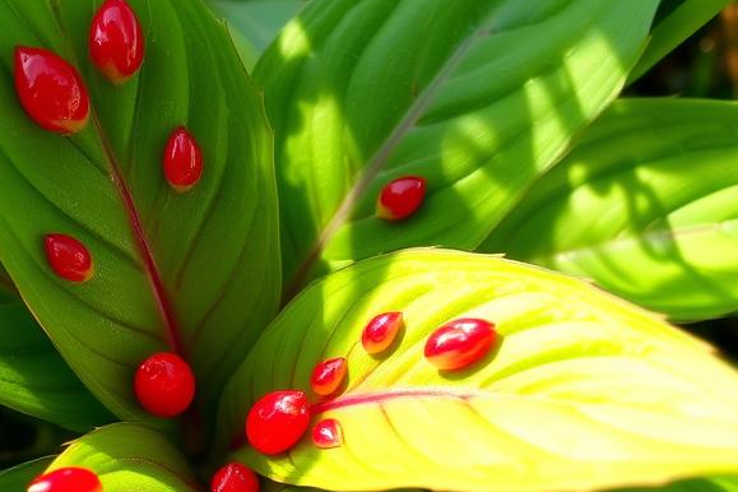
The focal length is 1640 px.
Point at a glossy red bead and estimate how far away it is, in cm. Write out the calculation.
Pixel: (50, 91)
Opposite edges: (18, 46), (79, 130)
Apparent size = √((79 - 18)² + (130 - 46)²) = 104 px
True size ≈ 1.1 cm
Distance = focal length · true size / apparent size = 1640 · 1.1 / 104 = 17.3 cm
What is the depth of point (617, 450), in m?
0.141
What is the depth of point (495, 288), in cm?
16.1
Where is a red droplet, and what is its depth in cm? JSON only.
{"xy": [116, 40], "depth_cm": 17.1}
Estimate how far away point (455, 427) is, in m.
0.154
